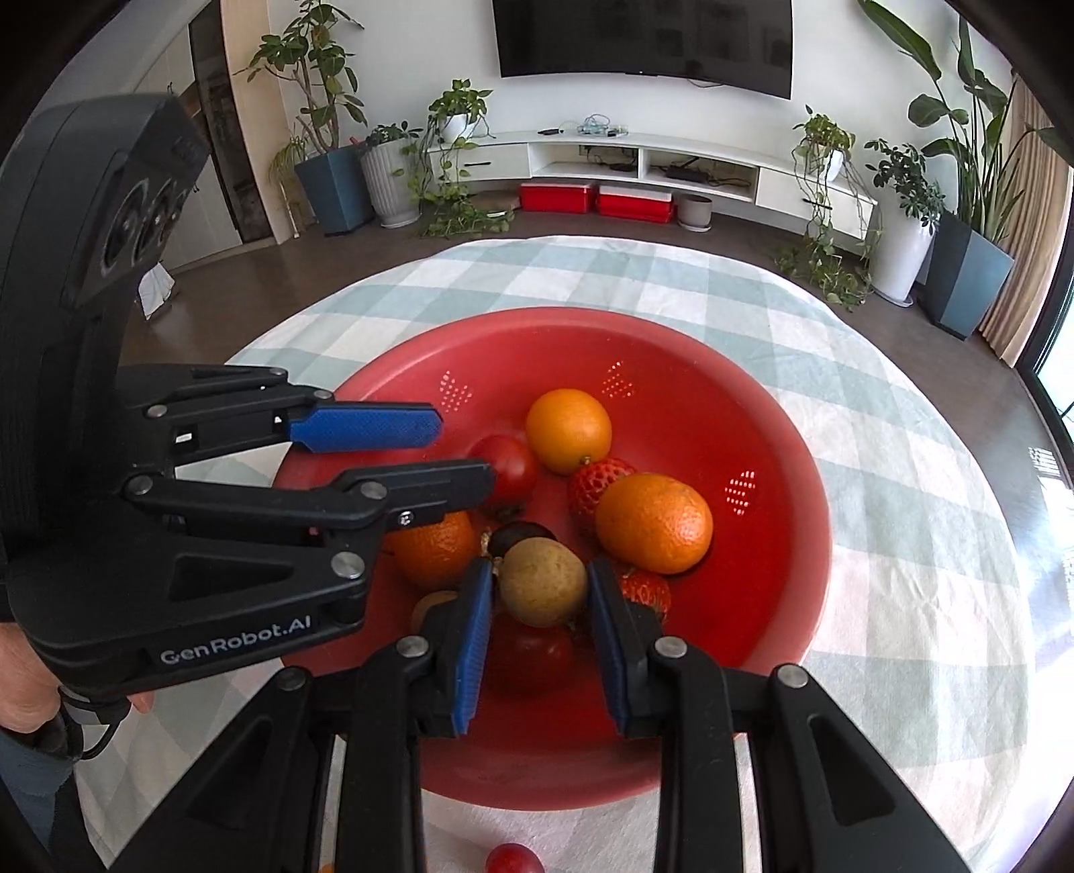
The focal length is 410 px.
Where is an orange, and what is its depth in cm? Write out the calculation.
Pixel: (654, 522)
Opposite edges: (638, 566), (671, 478)
Span in pixels = √((671 − 638)² + (566 − 478)²) = 94 px
True span ≈ 2.9 cm
Distance = focal length × true span ÷ span in pixels = 410 × 2.9 ÷ 94 = 12.6 cm
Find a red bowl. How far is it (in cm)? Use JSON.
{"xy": [688, 414], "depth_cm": 17.2}
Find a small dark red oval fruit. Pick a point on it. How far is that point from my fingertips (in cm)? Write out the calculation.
Where the fingertips would meet: pixel (541, 580), depth ≈ 12.9 cm
Small dark red oval fruit: pixel (509, 456), depth ≈ 16.8 cm
Forward = object depth − fingertip depth = 16.8 − 12.9 = 3.9 cm
Right of the fingertips ≈ -1.3 cm
Down from the fingertips ≈ -4.1 cm
Total distance = √(forward² + right² + down²) = √(3.9² + (-1.3)² + (-4.1)²) = 5.8 cm
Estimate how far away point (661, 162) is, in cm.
145.8
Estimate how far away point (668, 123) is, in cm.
134.4
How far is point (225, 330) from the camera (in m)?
1.476
